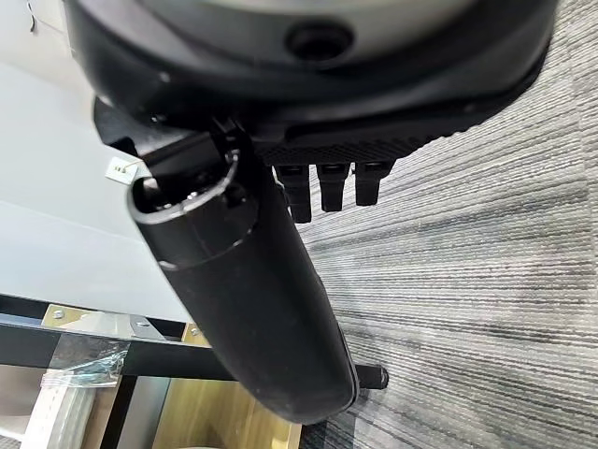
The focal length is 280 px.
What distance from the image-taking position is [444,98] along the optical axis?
48 mm

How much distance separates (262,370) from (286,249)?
0.034 m

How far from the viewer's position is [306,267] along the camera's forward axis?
0.075 meters

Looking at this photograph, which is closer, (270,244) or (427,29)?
(427,29)

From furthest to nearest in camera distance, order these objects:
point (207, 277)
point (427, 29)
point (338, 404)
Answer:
point (338, 404) > point (207, 277) > point (427, 29)

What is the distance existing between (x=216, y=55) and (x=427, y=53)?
0.031m

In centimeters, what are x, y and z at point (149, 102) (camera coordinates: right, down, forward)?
(-2.5, -2.2, 4.8)

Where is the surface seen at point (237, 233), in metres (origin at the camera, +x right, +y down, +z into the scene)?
(-0.012, 0.000, 0.058)

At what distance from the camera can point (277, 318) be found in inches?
2.73

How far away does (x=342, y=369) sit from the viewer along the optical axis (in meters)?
0.089

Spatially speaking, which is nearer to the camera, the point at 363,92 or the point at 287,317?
the point at 363,92

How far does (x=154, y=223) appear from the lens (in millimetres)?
54

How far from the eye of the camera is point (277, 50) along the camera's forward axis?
0.041m

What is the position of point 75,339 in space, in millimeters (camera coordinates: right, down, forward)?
(-192, 91, 245)

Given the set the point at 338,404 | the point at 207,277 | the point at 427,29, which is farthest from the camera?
the point at 338,404

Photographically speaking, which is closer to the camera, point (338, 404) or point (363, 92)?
point (363, 92)

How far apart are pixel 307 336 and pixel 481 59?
68 mm

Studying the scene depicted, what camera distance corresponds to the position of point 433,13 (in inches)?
1.51

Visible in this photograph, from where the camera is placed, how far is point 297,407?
0.085m

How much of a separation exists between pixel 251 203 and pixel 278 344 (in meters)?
0.038

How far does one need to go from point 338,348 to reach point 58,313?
18.57 inches

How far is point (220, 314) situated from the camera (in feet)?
0.216

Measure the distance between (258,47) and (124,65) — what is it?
2.1 centimetres
